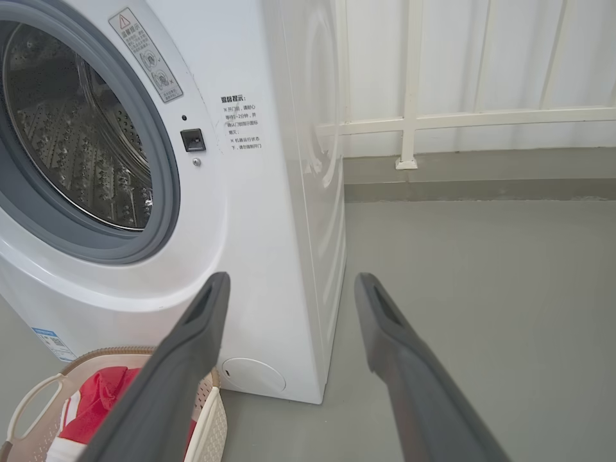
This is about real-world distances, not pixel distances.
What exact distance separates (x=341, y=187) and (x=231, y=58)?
0.409 metres

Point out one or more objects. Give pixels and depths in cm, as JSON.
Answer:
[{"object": "pale railing", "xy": [450, 120], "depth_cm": 92.2}]

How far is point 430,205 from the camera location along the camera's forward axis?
0.936 metres

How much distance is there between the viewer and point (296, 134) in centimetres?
29.8

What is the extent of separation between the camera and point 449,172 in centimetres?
94.9

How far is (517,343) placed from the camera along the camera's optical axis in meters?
0.548

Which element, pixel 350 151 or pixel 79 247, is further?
pixel 350 151

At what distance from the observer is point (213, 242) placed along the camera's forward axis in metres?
0.348

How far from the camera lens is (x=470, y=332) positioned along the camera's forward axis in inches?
22.84

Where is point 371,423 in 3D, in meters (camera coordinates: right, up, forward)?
(0.091, -0.279, 0.461)

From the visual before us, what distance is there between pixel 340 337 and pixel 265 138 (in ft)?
1.452

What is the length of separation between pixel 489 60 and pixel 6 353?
1.402m

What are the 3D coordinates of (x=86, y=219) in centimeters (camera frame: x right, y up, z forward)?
(-34.3, 1.7, 45.9)

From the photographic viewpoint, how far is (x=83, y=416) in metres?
0.357

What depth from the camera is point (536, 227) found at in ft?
2.672

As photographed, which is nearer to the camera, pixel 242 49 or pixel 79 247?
pixel 242 49

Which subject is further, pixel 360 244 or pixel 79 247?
pixel 360 244

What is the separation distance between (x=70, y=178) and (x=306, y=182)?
0.390 meters
